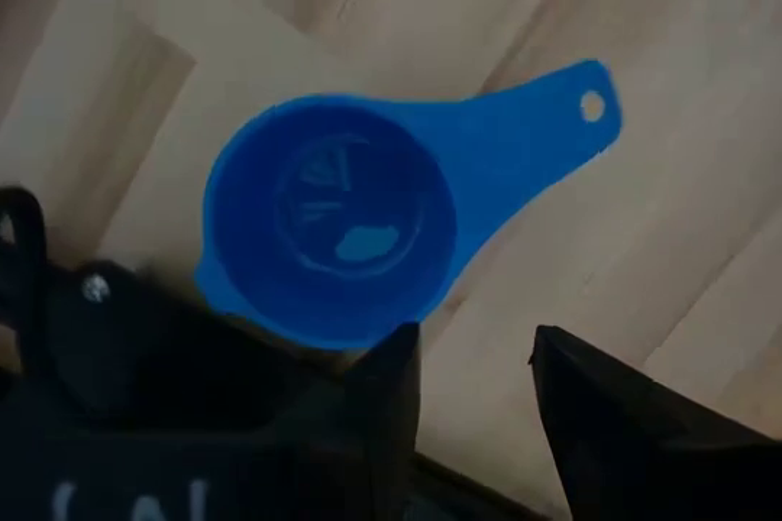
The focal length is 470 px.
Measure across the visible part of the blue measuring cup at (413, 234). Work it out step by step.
Real size ≈ 7.0 cm
Opposite edges: (397, 101), (424, 318)
Apparent size = √((424 − 397)² + (318 − 101)²) = 219 px
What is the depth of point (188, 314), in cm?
18.0
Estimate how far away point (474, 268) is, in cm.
20.5
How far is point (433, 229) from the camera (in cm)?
19.0
